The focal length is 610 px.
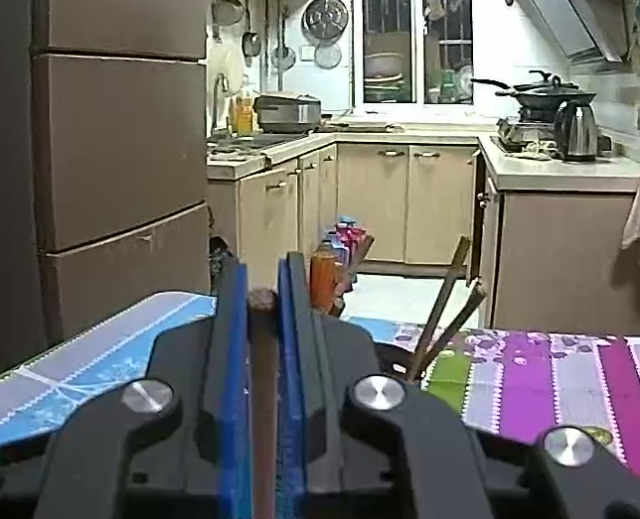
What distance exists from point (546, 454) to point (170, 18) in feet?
4.371

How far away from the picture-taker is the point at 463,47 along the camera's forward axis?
3.473m

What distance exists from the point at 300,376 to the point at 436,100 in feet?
12.124

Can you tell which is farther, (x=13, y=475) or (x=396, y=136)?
(x=396, y=136)

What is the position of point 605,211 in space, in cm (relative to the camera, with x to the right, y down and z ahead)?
(84.0, -10.5, 165.5)

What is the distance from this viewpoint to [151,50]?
1.178 m

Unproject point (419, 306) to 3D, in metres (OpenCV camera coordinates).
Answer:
(0.485, 0.236, 2.956)

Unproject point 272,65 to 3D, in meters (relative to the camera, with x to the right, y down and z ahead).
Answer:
(-0.282, -1.170, 3.559)

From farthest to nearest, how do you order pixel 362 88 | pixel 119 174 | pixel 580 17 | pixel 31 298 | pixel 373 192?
pixel 362 88, pixel 373 192, pixel 580 17, pixel 119 174, pixel 31 298

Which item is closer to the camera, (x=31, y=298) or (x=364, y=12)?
(x=31, y=298)

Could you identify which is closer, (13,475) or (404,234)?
(13,475)

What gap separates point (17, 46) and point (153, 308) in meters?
0.524

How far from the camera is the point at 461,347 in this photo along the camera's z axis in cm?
74.4

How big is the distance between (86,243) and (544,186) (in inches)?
49.24

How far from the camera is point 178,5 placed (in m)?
1.255

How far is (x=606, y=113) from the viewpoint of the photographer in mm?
2372

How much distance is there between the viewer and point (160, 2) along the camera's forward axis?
1.186m

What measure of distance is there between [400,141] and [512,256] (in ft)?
5.070

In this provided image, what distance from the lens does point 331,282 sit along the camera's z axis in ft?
9.462

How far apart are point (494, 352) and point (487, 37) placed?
10.312 feet

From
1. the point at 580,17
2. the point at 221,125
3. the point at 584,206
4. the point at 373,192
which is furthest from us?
the point at 373,192

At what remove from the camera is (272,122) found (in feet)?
10.306

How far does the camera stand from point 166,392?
83mm
